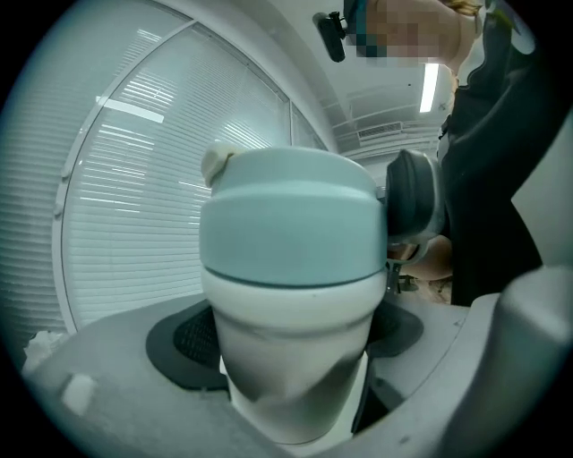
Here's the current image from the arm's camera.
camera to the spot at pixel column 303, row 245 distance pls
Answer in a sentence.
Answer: From where the picture was taken, the spot at pixel column 303, row 245 is about 0.050m away.
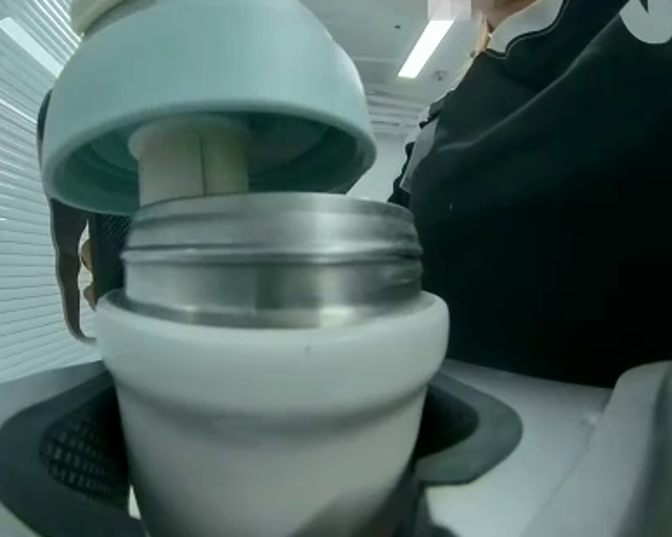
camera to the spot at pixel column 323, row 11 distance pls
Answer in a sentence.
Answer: From where the picture was taken, the spot at pixel column 323, row 11 is about 1.816m away.
